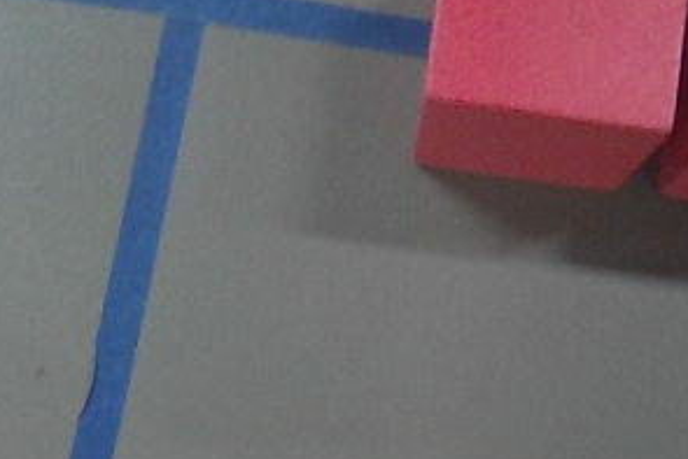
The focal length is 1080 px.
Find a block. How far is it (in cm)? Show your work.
Location: (553, 52)
Edge pixels: (436, 12), (679, 44)
Size in pixels = sqrt((679 - 436)**2 + (44 - 12)**2) = 245 px
Actual size ~ 4.8 cm
Depth = focal length * actual size / size in pixels = 1080 * 4.8 / 245 = 21.2 cm
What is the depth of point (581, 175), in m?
0.248
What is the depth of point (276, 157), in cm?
26.3
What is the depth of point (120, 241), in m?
0.261
